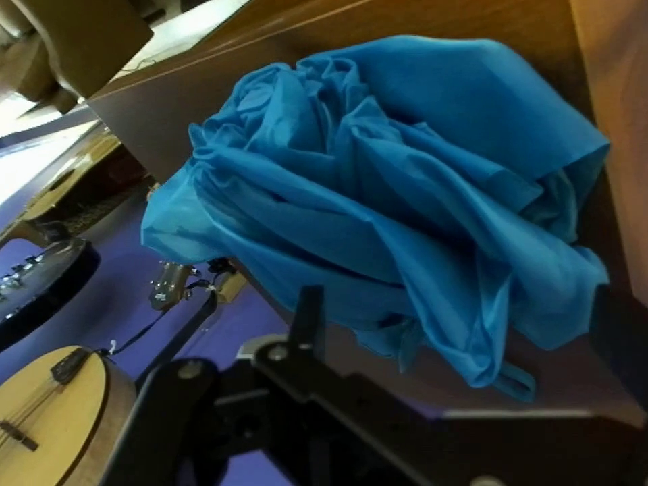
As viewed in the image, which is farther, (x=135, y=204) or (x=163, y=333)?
(x=135, y=204)

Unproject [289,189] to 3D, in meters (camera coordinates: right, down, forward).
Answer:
(-0.013, -0.021, 0.194)

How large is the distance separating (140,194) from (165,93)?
1.22 metres

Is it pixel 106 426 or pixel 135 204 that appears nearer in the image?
pixel 106 426

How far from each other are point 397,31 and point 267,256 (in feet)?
0.37

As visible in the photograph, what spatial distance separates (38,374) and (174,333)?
0.19 metres

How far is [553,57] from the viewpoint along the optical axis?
0.604ft

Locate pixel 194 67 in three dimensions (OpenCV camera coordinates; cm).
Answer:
(-7.7, -10.5, 30.4)

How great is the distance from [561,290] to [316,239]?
0.331 ft

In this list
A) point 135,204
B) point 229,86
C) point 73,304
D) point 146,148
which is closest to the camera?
point 229,86

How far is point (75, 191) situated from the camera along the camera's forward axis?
4.836 ft

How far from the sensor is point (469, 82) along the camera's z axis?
0.18 meters

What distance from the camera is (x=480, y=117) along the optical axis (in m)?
0.19

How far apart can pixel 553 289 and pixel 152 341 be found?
30.63 inches

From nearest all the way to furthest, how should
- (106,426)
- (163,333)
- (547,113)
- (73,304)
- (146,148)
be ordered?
(547,113) → (146,148) → (106,426) → (163,333) → (73,304)

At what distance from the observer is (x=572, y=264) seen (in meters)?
0.19

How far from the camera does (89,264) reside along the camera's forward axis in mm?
1078

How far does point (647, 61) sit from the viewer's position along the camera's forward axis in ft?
0.84

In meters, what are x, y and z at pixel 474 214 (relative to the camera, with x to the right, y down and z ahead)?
(0.057, -0.011, 0.184)

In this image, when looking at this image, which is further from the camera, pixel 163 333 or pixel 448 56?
pixel 163 333

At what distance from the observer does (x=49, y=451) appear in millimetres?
650

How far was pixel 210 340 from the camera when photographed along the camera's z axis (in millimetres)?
837

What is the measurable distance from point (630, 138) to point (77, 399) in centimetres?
72.2
